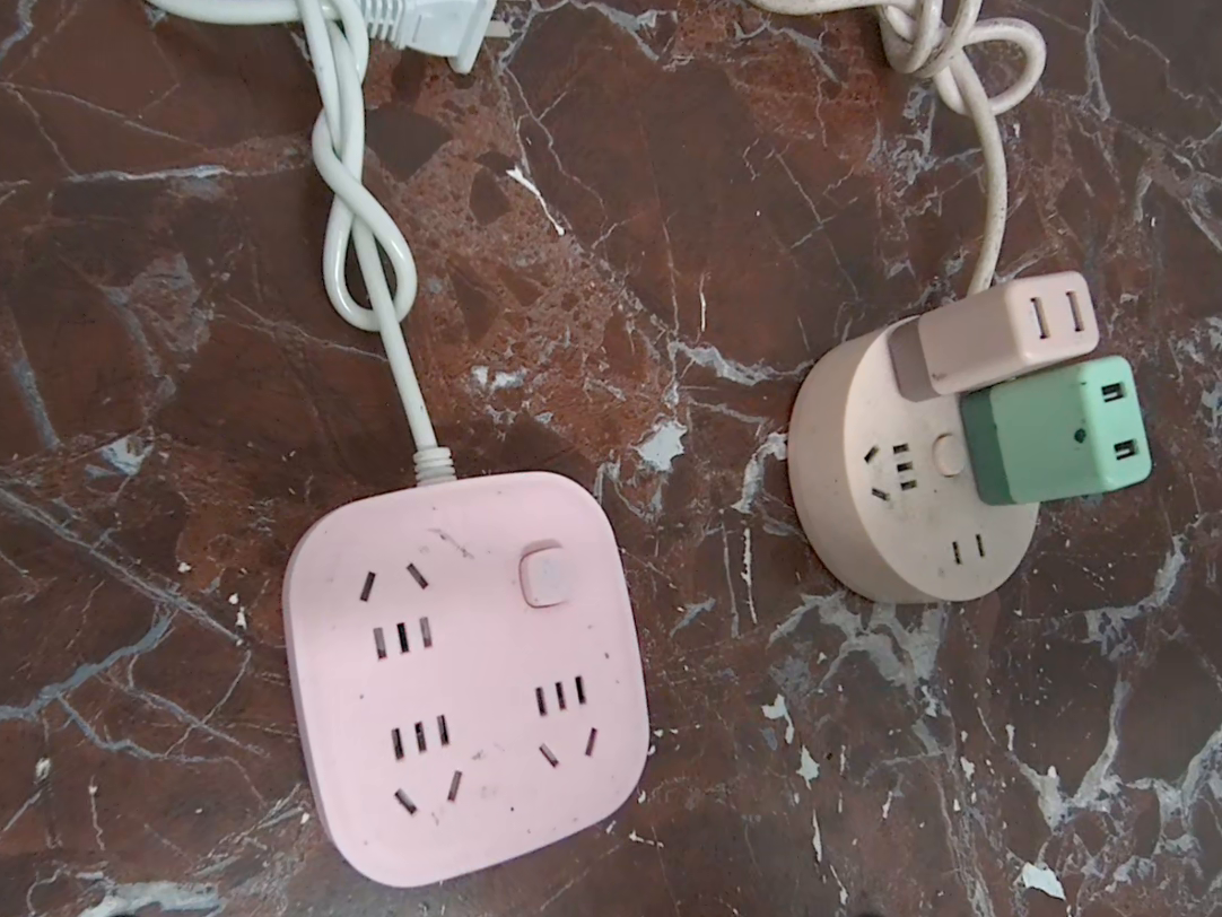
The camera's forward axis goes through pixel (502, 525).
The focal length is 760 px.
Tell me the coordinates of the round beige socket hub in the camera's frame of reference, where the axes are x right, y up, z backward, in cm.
14.5, -0.2, -27.1
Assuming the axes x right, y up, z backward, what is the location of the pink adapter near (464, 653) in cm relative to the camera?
-1.0, -3.1, -20.9
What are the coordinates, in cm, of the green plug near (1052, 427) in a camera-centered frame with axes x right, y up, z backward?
18.5, 3.2, -25.5
